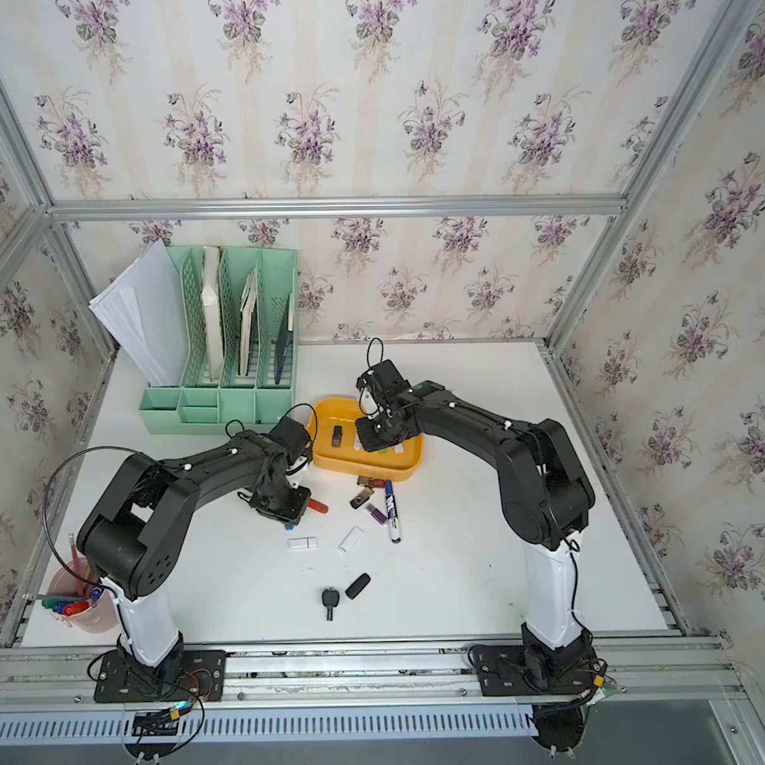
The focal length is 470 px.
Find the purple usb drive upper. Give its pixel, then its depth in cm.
(374, 512), 92.7 cm
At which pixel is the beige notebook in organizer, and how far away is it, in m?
(248, 296), 1.027 m
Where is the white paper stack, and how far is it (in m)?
(142, 306), 0.965 m
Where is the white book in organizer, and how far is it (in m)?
(215, 346), 1.044 m
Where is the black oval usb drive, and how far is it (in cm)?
(358, 584), 83.5 cm
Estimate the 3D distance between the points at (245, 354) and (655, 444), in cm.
88.4
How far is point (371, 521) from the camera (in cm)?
91.9
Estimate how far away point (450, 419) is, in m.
0.66
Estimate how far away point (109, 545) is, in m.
0.49
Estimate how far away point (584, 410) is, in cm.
115.6
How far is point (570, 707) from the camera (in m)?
0.72
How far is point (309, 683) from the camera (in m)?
0.75
